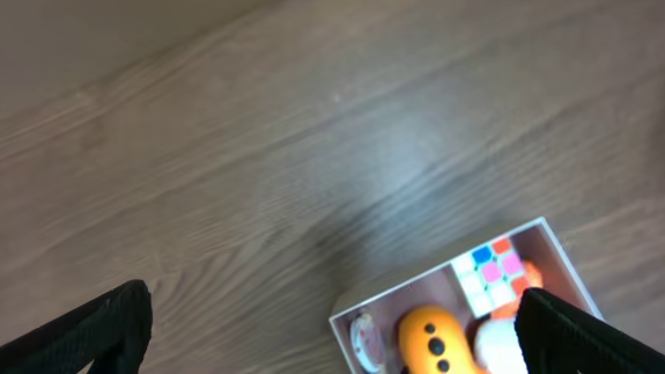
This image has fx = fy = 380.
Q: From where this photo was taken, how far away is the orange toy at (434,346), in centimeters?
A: About 31.4 cm from the camera.
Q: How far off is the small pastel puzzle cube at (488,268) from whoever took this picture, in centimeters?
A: The depth is 32.9 cm.
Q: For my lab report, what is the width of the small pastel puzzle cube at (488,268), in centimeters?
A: Somewhere near 5.6 cm.
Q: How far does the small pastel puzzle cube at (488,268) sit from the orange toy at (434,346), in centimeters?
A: Approximately 8.2 cm.
